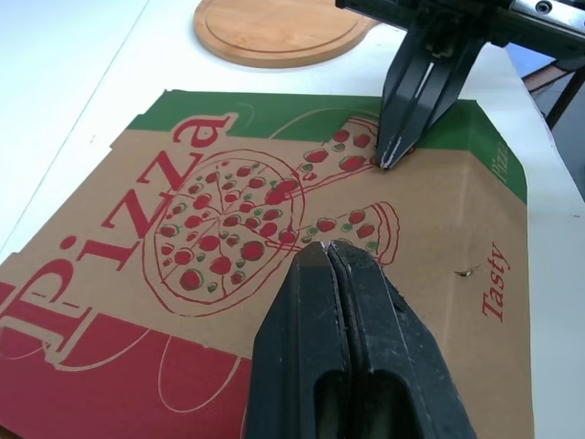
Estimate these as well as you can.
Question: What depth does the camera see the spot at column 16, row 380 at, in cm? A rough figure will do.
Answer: Approximately 12 cm.

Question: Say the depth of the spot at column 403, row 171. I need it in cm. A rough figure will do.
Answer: Roughly 15 cm.

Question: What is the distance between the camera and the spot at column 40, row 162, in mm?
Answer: The spot at column 40, row 162 sits about 295 mm away.

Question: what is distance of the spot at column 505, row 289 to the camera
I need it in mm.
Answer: It's 130 mm away.

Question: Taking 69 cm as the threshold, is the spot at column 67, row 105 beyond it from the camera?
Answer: Nope.

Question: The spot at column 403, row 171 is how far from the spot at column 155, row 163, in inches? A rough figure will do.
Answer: Around 5 in, point to point.

